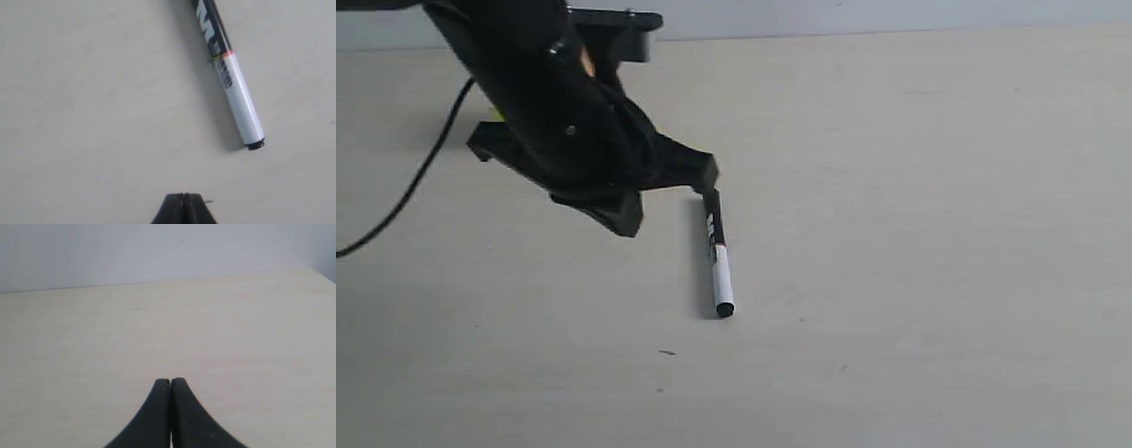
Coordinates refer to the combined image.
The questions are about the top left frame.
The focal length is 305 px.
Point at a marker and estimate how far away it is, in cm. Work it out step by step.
Location: (229, 77)
Opposite edges: (219, 76), (240, 68)
Apparent span = √((240 − 219)² + (76 − 68)²) = 22 px
Real span ≈ 1.6 cm
Distance from the camera = focal length × real span / apparent span = 305 × 1.6 / 22 = 22.2 cm
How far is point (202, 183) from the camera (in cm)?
24.0
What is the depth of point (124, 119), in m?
0.227
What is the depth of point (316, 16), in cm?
23.1
